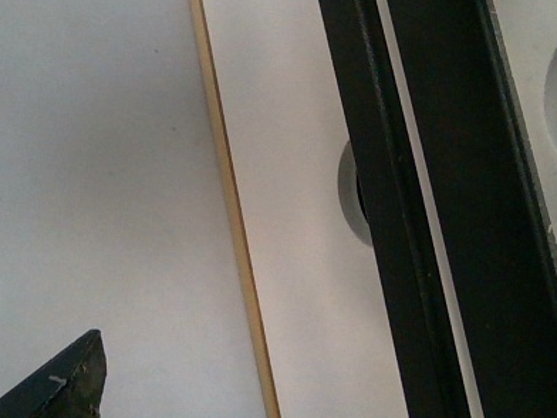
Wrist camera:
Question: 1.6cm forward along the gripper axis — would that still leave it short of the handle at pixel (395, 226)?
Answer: yes

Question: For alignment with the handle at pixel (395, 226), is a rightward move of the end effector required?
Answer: yes

